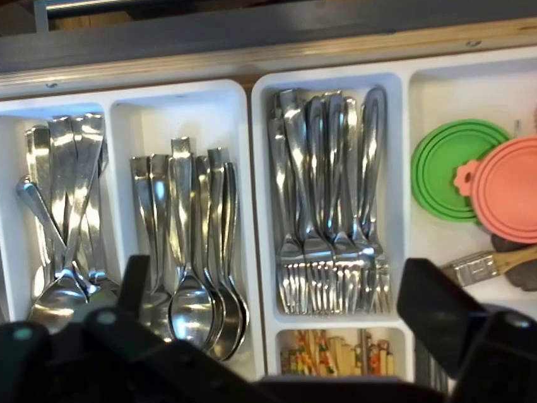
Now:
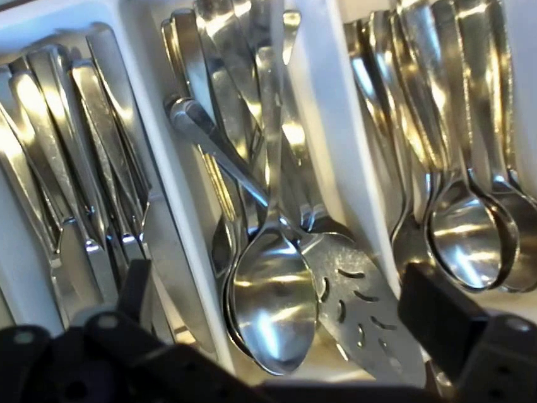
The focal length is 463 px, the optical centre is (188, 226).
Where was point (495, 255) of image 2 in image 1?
[204, 329]
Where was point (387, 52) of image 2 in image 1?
[161, 181]
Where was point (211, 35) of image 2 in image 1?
[57, 145]
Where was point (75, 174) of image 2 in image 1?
out of view
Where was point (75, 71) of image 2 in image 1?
out of view
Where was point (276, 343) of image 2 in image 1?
hidden
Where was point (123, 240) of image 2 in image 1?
out of view
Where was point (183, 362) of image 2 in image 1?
on the gripper
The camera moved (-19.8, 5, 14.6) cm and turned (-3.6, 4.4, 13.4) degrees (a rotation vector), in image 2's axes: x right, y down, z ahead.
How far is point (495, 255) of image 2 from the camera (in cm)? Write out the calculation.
Match in image 1: (204, 329)
Lens distortion: small
Corrected for the turn = (204, 329) rotated by (3.6, -4.4, -13.4) degrees = (189, 297)
Parallax in x = 189 − 495 = -306 px
Pixels from centre = 189 − 188 = 1 px
Depth = (focal length × move right − pixels from centre × move ahead) ÷ parallax = (463 × (-19.8) − 1 × 14.6) ÷ (-306) = (-9167.4 − 14.6) ÷ (-306) = -9182 ÷ (-306) = 30.0 cm
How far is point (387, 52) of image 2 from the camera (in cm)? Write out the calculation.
Match in image 1: (161, 181)
Lens distortion: small
Corrected for the turn = (161, 181) rotated by (3.6, -4.4, -13.4) degrees = (112, 163)
Parallax in x = 112 − 387 = -275 px
Pixels from centre = 112 − 188 = -76 px
Depth = (focal length × move right − pixels from centre × move ahead) ÷ parallax = (463 × (-19.8) − (-76) × 14.6) ÷ (-275) = (-9167.4 − (-1109.6)) ÷ (-275) = -8057.8 ÷ (-275) = 29.3 cm
